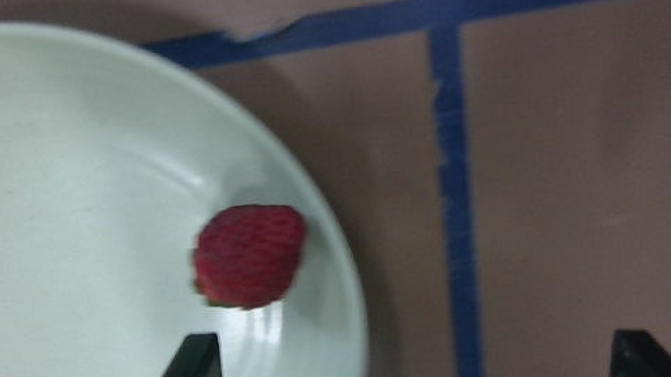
Q1. Which of the plate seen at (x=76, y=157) and the small red strawberry sits nearer to my fingertips? Use a full sentence.
A1. Given the plate and the small red strawberry, the closer one to the gripper is the small red strawberry.

